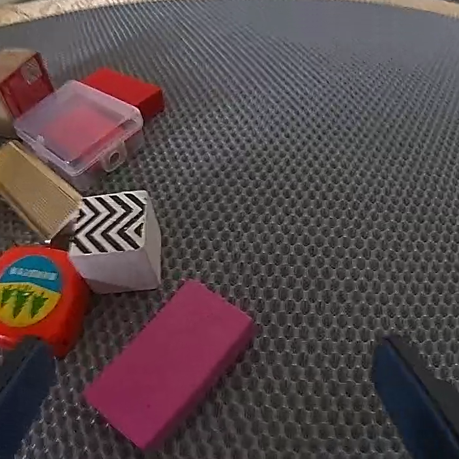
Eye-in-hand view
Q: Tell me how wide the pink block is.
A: 3.4 cm
